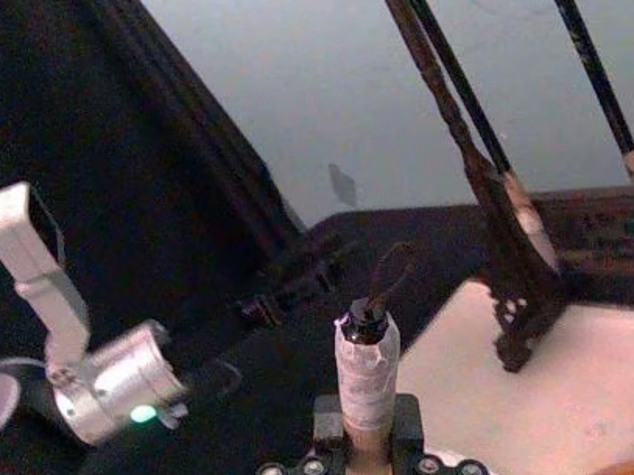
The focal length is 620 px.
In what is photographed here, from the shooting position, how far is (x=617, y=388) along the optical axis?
360 mm

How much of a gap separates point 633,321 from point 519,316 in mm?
72

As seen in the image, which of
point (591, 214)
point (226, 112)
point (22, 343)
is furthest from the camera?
point (226, 112)

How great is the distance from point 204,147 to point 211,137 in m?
0.019

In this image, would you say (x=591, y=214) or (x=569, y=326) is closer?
(x=591, y=214)

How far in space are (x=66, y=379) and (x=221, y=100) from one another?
26.82 inches

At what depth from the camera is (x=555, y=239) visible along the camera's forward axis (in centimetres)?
38.8

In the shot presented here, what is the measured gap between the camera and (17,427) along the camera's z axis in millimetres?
390

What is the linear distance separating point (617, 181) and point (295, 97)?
0.449 m

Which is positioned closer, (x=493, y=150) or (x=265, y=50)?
(x=493, y=150)

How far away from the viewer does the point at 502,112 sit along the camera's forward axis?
0.582 m

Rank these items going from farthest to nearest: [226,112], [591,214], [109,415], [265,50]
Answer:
[226,112] → [265,50] → [109,415] → [591,214]

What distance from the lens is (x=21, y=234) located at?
326 mm

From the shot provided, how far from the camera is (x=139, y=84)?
0.979m

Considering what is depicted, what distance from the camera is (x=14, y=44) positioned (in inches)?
35.07

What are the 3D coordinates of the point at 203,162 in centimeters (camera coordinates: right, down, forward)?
(-18.8, -12.5, 102.1)

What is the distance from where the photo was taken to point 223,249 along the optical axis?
3.414 feet

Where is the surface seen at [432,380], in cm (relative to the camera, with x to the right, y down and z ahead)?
(8.9, 11.0, 47.1)

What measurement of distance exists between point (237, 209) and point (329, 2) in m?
0.464

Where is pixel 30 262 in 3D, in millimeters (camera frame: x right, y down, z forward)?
(-155, 13, 336)

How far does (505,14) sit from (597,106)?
0.358 feet

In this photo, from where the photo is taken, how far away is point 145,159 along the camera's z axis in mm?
981

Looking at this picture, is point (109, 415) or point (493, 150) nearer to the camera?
point (493, 150)
